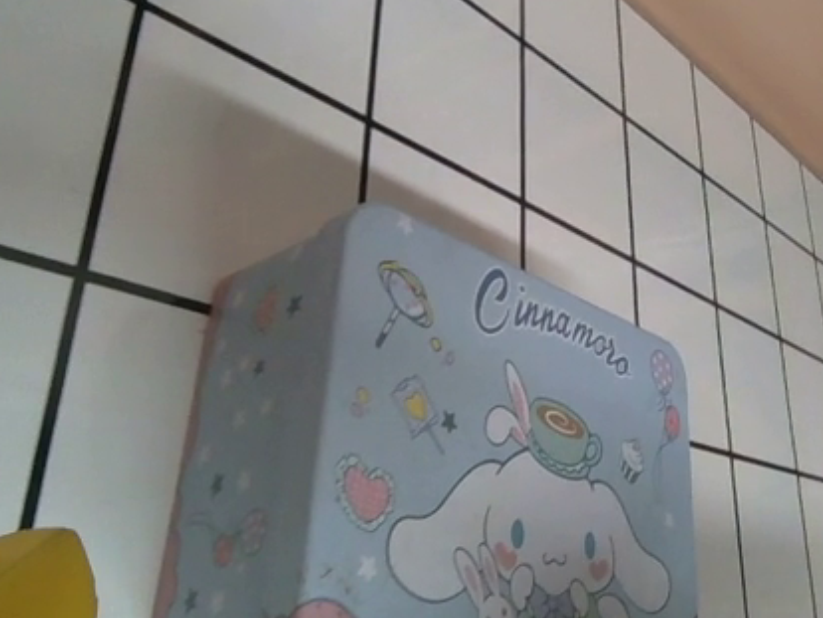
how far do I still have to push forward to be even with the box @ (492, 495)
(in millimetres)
It's 103 millimetres.
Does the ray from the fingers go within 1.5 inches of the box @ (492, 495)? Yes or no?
no
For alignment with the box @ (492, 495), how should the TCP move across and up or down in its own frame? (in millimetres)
It's 5 millimetres to the right and 81 millimetres down.
